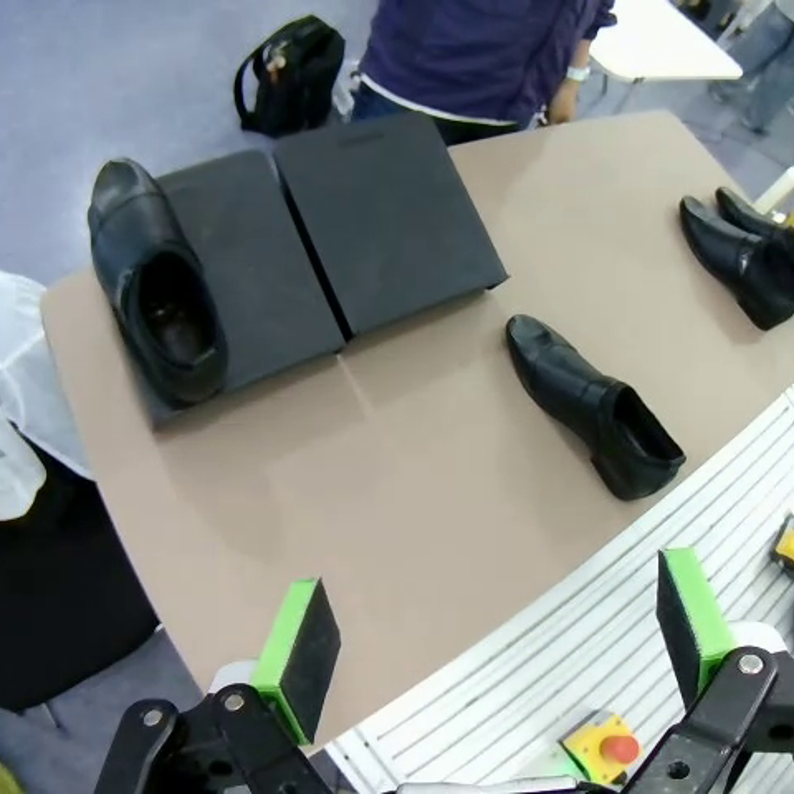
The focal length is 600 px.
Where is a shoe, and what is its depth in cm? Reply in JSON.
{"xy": [636, 455], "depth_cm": 64.3}
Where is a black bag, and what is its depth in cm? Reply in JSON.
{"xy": [296, 62], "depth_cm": 164.7}
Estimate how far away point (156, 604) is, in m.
0.498
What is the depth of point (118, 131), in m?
1.736
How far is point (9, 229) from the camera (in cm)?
145.9
